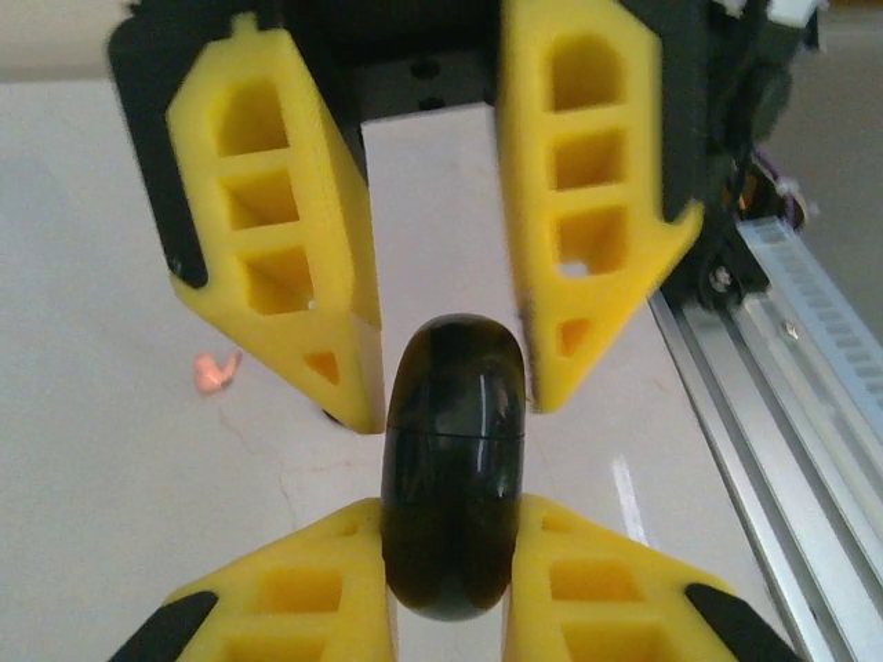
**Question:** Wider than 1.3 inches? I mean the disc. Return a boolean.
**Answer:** False

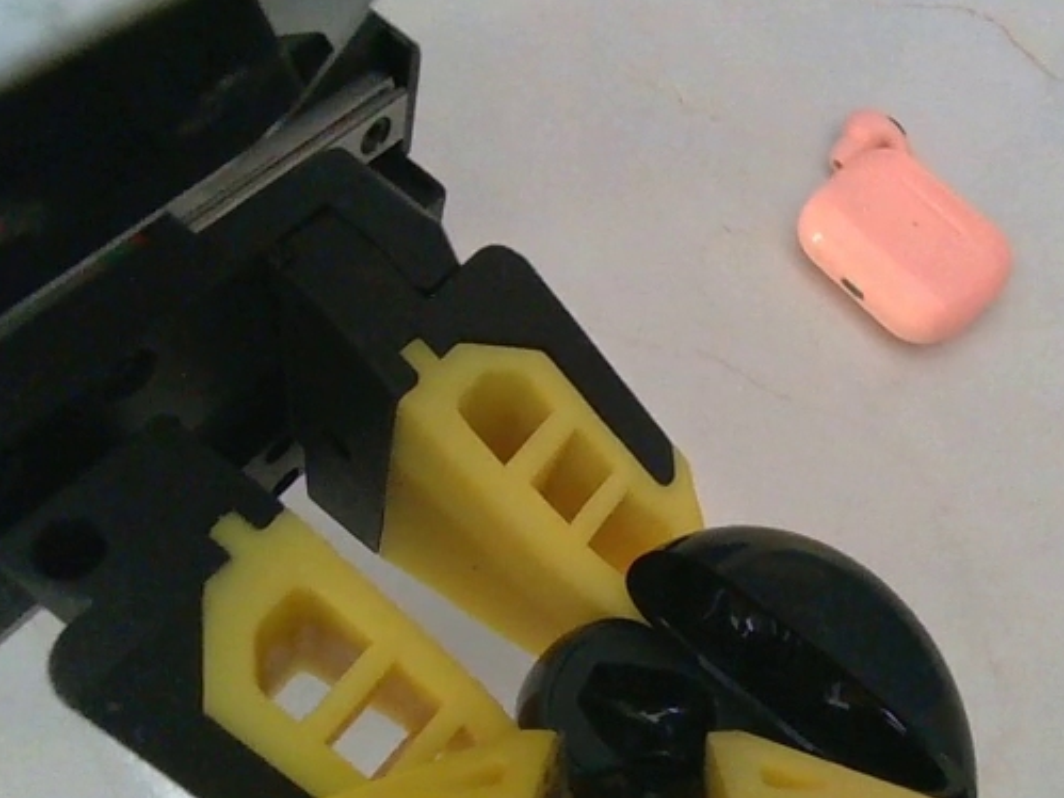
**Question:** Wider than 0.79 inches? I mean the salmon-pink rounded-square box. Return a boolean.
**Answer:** True

